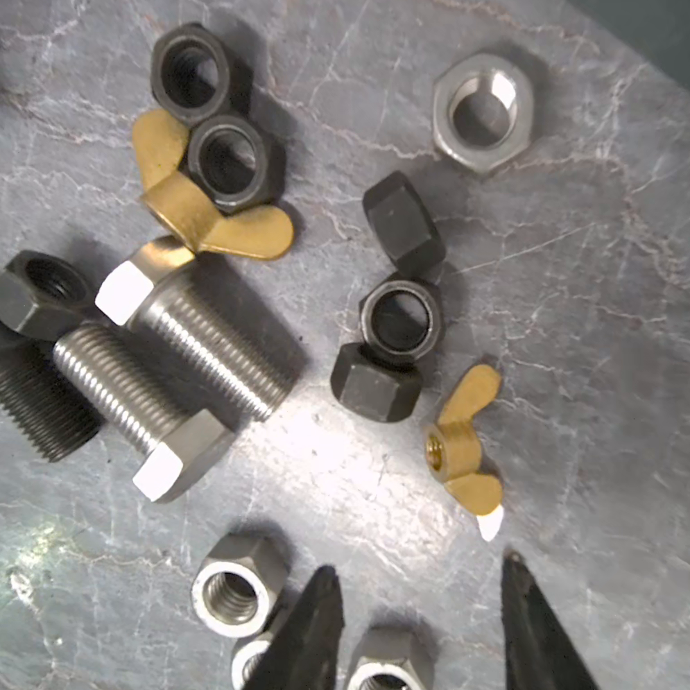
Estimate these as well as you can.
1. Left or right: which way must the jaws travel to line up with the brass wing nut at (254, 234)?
Pretty sure it's left.
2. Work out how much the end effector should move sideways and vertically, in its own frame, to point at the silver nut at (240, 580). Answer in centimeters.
The in-plane displacement from the gripper axis to the silver nut at (240, 580) amounts to 6 centimeters to the left and 4 centimeters down.
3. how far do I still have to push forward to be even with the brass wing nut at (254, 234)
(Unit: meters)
0.06 meters more.
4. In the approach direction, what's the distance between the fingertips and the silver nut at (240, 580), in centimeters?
Close to 4 centimeters.
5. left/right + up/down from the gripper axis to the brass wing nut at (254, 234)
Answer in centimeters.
It's 5 centimeters to the left and 5 centimeters up.
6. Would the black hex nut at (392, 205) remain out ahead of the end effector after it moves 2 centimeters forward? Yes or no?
Yes.
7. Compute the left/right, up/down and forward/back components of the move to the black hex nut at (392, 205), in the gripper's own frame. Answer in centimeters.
Measured from the fingertips in the gripper frame, the black hex nut at (392, 205) lies 1 centimeter to the left, 6 centimeters up and 5 centimeters forward.
